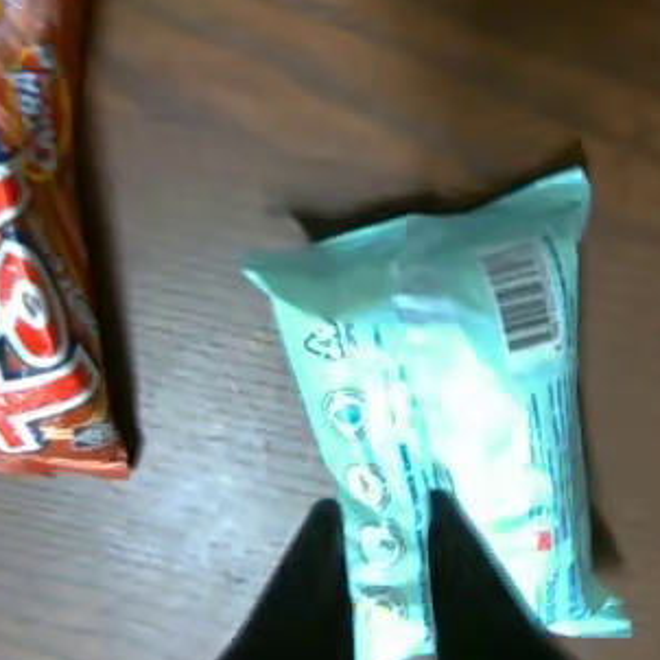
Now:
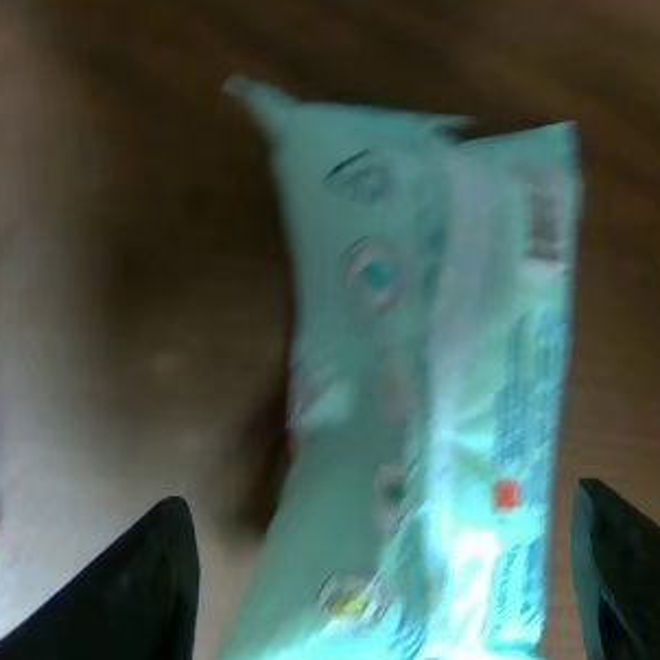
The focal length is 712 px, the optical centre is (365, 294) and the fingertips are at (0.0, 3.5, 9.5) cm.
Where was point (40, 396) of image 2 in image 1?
[163, 361]
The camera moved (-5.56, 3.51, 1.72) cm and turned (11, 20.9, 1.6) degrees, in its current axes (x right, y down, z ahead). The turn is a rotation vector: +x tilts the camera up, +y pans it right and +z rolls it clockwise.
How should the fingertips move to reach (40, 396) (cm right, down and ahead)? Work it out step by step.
In image 1: (163, 361)
Lens distortion: small
Without the rotation = (163, 361) rotated by (-11, -20.9, -1.6) degrees = (-180, 546)
Parallax in x = -180 − 40 = -220 px
Pixels from centre = -180 − 365 = -545 px
Depth = (focal length × move right − pixels from centre × move ahead) ÷ parallax = (712 × (-5.56) − (-545) × 1.72) ÷ (-220) = (-3958.72 − (-937.4)) ÷ (-220) = -3021.32 ÷ (-220) = 13.7 cm
Right of the camera = (x − centre x) × depth ÷ focal length = (40 − 365) × 13.7 ÷ 712 = -6.3 cm
Down from the camera = (y − centre y) × depth ÷ focal length = (396 − 294) × 13.7 ÷ 712 = 2.0 cm
From the fingertips = (right, down, depth) − fingertips = (-6.3, 2.0, 13.7) − (0.0, 3.5, 9.5) = (-6.3, -1.5, 4.2) cm
Is that point where the fingertips would close? no
